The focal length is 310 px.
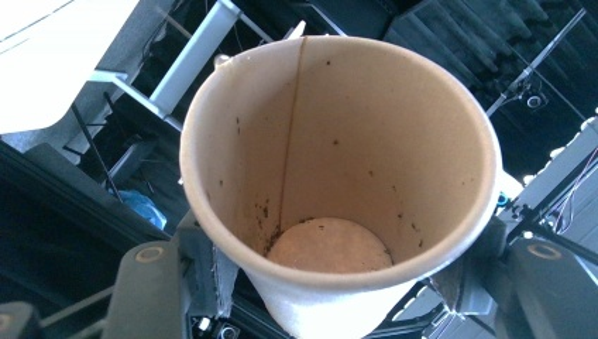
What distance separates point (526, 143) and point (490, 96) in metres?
0.446

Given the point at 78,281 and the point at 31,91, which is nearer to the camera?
the point at 31,91

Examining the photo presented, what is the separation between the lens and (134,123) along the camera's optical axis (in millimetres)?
2068

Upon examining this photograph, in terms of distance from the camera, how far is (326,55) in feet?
0.273

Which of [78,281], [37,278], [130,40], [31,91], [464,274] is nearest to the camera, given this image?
[464,274]

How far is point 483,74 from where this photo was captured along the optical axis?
6.440 ft

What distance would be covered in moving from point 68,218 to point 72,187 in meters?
0.124

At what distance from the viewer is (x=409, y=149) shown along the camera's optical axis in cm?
8.7

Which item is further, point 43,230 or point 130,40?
point 130,40

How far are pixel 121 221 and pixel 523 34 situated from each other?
2428 mm

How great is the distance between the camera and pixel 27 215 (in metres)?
1.146

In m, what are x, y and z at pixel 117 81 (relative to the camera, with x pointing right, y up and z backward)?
(-1.078, 0.524, -1.817)

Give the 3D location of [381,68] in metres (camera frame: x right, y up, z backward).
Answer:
(0.022, 0.027, -0.081)

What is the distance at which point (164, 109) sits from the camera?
6.248 feet

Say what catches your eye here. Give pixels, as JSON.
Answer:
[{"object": "paper cup", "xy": [339, 175]}]

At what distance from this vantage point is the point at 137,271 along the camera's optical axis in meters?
0.060

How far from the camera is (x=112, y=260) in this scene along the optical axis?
124.6cm

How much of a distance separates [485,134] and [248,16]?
197.9 centimetres
